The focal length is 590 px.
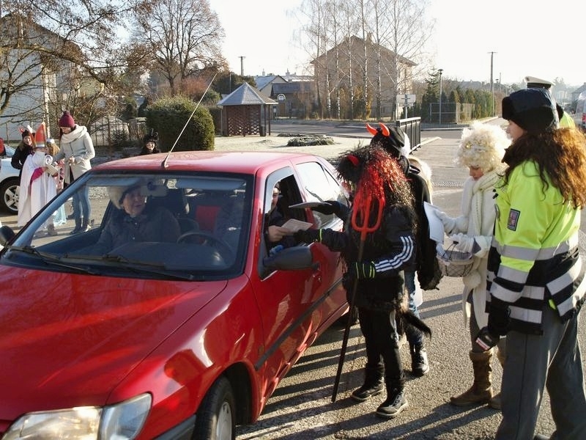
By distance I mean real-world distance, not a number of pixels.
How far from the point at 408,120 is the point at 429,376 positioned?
66.2ft

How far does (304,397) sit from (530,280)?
75.4 inches

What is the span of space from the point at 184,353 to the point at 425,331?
6.95ft

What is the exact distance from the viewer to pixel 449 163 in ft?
66.2

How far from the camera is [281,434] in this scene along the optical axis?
139 inches

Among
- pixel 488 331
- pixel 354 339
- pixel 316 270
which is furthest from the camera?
pixel 354 339

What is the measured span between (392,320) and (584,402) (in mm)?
1174

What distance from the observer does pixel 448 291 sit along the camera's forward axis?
6.54 m

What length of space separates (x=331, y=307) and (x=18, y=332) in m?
2.34

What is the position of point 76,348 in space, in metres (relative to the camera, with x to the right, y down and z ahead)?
(-0.90, 0.53, 2.45)

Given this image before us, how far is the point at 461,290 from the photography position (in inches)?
259

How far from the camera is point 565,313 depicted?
2746 mm

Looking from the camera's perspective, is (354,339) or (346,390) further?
(354,339)

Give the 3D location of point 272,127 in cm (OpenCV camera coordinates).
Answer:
(-179, -816, 5238)

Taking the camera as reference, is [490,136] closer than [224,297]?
No

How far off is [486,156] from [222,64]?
49972 mm

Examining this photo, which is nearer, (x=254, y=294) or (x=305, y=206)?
(x=254, y=294)

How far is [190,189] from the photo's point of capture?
3662mm

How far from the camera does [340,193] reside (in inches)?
204

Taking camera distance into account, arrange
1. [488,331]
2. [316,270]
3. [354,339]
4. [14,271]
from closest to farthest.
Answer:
[488,331]
[14,271]
[316,270]
[354,339]

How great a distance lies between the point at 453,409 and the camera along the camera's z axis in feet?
12.8

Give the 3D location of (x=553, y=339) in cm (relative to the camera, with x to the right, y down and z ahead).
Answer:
(123, 57, 279)

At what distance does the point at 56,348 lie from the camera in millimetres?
2443
